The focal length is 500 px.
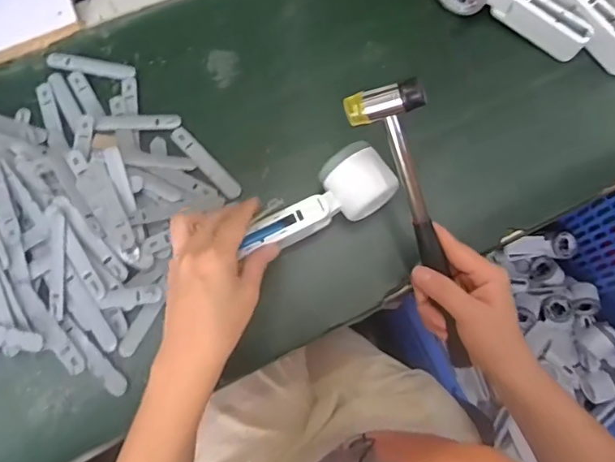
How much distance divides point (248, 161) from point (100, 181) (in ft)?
0.455

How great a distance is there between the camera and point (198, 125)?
50.6 centimetres

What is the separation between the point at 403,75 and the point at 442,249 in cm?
22.3

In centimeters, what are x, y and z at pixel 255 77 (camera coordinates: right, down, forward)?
(-5.6, -16.7, 52.2)

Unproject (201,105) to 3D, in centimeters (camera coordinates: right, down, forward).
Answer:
(-11.1, -13.3, 51.3)

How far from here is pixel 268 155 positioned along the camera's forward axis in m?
0.491

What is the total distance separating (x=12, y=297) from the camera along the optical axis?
0.461 m

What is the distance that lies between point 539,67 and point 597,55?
0.058 meters

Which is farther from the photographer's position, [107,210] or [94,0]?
[94,0]

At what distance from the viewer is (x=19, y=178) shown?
1.580 ft

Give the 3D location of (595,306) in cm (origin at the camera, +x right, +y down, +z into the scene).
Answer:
(63.1, 16.1, 108.6)

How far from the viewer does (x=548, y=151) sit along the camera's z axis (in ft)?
1.938

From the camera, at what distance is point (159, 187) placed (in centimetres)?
48.5

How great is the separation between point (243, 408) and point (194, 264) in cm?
22.2

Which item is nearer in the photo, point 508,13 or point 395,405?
point 508,13

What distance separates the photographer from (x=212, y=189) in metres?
0.490

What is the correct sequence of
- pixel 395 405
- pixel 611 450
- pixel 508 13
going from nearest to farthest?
pixel 611 450, pixel 508 13, pixel 395 405

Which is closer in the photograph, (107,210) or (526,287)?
(107,210)

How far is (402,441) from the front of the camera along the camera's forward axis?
37.9 cm

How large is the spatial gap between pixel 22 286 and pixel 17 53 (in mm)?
258

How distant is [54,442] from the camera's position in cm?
45.3

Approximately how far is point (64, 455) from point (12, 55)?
0.401 meters

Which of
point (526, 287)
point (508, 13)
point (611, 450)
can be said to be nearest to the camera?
point (611, 450)
